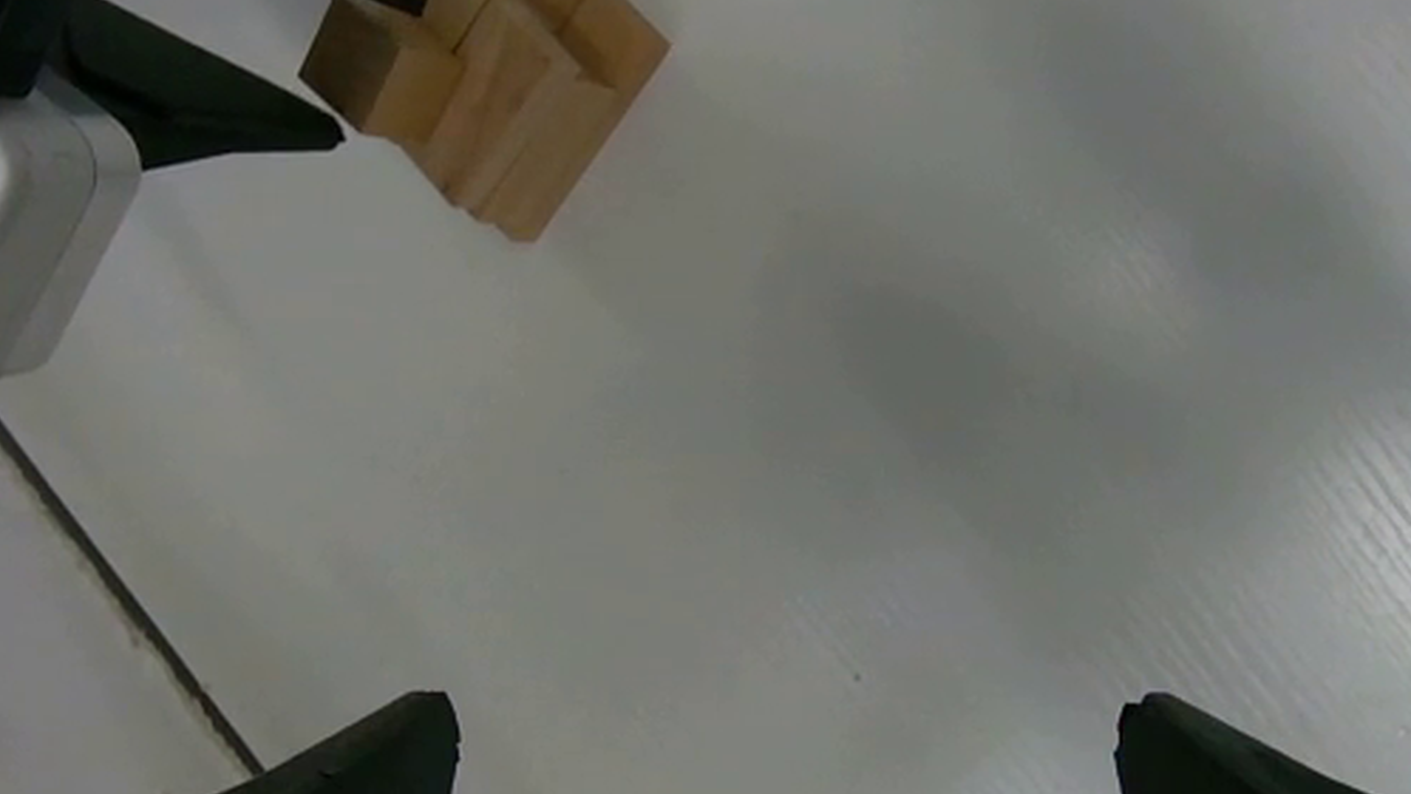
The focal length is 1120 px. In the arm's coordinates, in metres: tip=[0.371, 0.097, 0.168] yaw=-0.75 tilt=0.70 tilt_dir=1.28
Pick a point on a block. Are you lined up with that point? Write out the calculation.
Block: at (378, 69)
Where the gripper would land if it went straight down: (1019, 488)
Gap right in the image: about -0.152 m
Gap up in the image: about 0.110 m
Image right, in the arm's axes = (cos(yaw), sin(yaw)) = (cos(-0.75), sin(-0.75)) = (0.732, -0.682)
Image up, in the arm's axes = (-sin(yaw), cos(yaw)) = (0.682, 0.732)
Move = gap right * image right + gap up * image up = -0.152 * (0.732, -0.682) + 0.110 * (0.682, 0.732) = (-0.036, 0.184) m
Goal = tip + move = (0.371, 0.097) + (-0.036, 0.184) = (0.335, 0.281) m
Length of the move = sqrt((-0.036)^2 + 0.184^2) = 0.187 m
Lined up (within 0.02 m)? 0.187 >= 0.02, so no
